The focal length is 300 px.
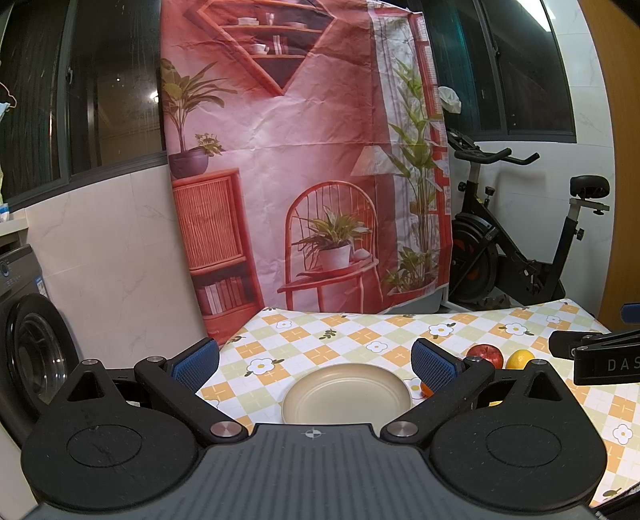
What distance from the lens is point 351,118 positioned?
3.426ft

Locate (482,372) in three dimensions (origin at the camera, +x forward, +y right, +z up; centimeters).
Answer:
(8.2, 5.4, -3.3)

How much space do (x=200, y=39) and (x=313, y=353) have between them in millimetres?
1012

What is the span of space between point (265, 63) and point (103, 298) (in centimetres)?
110.4

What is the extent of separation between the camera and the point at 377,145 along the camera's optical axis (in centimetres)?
112.9

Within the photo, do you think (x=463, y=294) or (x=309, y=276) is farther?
(x=463, y=294)

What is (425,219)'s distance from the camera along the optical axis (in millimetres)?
1349

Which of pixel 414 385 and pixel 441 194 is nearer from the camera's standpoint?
pixel 414 385

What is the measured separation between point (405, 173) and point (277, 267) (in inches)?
27.44

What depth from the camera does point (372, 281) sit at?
1.271 meters

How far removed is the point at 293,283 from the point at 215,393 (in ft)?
2.054

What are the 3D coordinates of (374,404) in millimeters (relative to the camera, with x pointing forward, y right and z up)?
(434, 96, -212)

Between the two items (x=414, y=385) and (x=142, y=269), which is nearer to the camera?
(x=414, y=385)

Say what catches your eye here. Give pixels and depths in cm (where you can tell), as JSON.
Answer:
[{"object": "exercise bike", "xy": [497, 235], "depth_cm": 130.6}, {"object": "checked desk", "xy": [360, 332], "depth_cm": 66.5}, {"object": "backdrop", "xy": [304, 160], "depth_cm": 99.9}, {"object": "red apple", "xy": [485, 355]}, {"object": "empty cream plate", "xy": [347, 394], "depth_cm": 46.6}]

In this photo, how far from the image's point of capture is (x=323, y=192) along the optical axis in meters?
1.063

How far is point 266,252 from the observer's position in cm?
101.2

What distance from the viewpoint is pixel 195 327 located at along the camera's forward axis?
1.237 m

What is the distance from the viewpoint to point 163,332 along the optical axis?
1.176m
